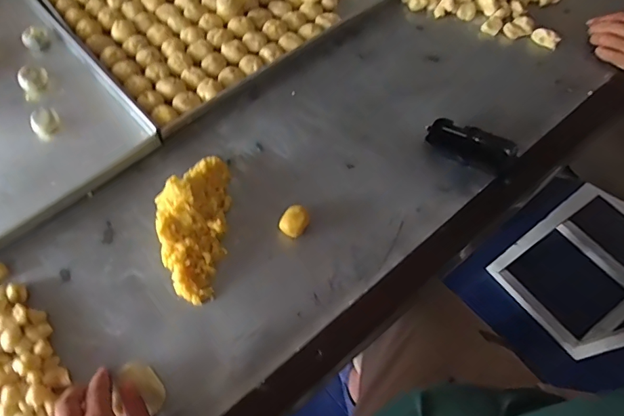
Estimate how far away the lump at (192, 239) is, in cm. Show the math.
Edges: (195, 163), (200, 305)
Physical span ≈ 17.5 cm
Span in the image = √((200 - 195)² + (305 - 163)²) = 142 px
Focal length ≈ 440 px
Distance = focal length × physical span / span in the image = 440 × 17.5 / 142 = 54.2 cm
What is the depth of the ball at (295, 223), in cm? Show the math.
Edges: (303, 206), (286, 235)
Physical span ≈ 4.2 cm
Span in the image = √((303 - 286)² + (235 - 206)²) = 34 px
Distance = focal length × physical span / span in the image = 440 × 4.2 / 34 = 54.4 cm
